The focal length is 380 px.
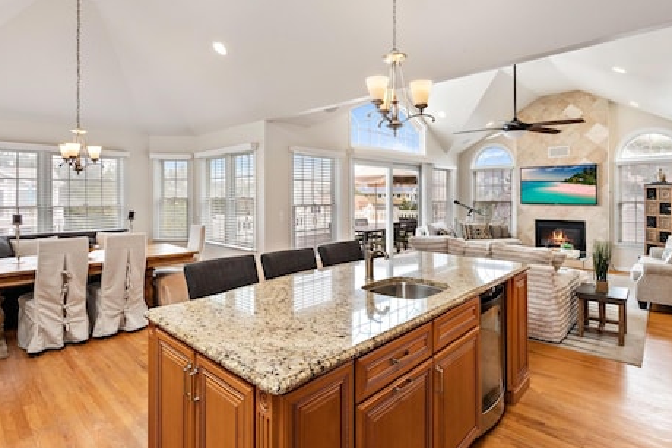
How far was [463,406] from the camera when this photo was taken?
7.00 ft

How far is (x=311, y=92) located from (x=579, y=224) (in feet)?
21.7

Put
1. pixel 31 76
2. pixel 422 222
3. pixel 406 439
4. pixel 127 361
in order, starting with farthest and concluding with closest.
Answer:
pixel 422 222 > pixel 31 76 > pixel 127 361 > pixel 406 439

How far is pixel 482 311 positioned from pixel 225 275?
1.55 m

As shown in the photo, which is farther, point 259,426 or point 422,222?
point 422,222

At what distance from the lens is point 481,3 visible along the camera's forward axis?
2.68m

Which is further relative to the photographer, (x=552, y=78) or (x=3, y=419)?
(x=552, y=78)

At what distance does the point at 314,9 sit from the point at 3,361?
166 inches

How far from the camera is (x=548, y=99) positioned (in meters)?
8.29

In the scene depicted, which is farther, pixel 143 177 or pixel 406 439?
pixel 143 177

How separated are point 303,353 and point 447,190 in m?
8.74

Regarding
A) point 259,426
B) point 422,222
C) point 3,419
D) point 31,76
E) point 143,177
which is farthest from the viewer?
point 422,222

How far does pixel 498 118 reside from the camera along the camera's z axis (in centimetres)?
832

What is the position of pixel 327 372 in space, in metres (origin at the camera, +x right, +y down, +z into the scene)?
(-0.03, 0.49, 1.32)

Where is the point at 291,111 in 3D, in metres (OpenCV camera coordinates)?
(-0.59, -1.50, 4.94)

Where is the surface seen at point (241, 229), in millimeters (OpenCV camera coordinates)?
(-1467, 70, 5965)

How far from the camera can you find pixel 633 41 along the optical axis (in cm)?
378

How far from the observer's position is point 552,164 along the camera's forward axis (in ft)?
27.0

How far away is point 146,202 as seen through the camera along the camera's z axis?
257 inches

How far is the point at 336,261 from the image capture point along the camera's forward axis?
326 centimetres

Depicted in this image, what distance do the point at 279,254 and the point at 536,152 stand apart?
7657 mm

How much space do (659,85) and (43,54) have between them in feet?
25.7

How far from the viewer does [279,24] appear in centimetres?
353
